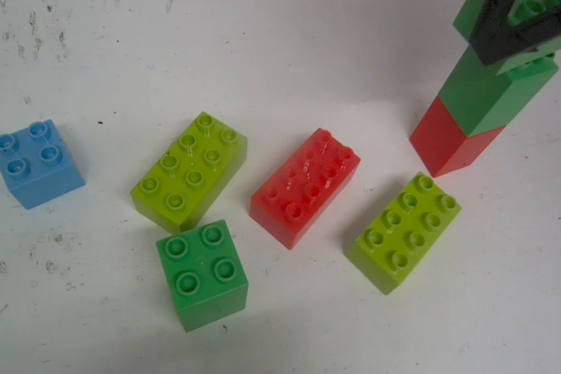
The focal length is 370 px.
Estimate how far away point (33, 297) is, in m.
0.180
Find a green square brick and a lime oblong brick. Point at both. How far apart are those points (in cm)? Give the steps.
Green square brick: at (200, 258), depth ≈ 15.9 cm
Lime oblong brick: at (182, 185), depth ≈ 19.5 cm
Gap across the image ≈ 3.9 cm
Depth gap = 19.5 - 15.9 = 3.6 cm
Total distance = √(gap across the image² + depth gap²) = √(3.9² + 3.6²) = 5.3 cm
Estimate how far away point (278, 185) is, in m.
0.202
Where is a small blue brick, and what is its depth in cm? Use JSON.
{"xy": [32, 155], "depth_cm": 18.8}
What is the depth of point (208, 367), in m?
0.179
